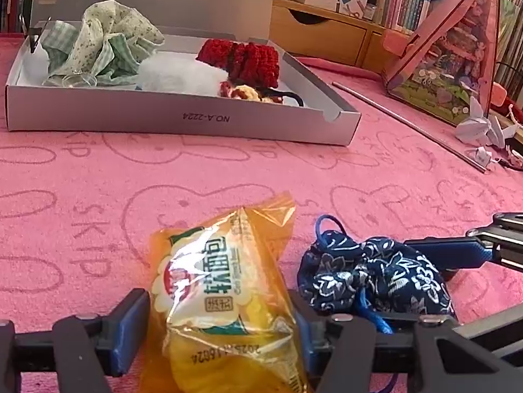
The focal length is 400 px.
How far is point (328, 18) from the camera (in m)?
0.577
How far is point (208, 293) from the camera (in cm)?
12.5
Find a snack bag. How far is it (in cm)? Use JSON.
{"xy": [222, 343], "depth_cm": 11.4}
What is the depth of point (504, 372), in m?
0.062
